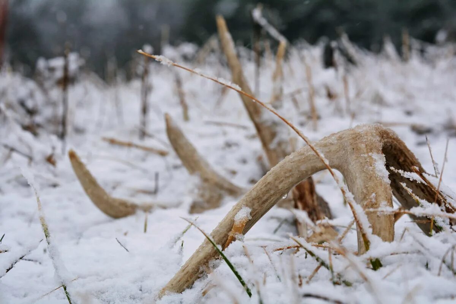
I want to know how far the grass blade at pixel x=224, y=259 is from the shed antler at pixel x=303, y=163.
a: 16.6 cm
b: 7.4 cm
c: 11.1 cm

c

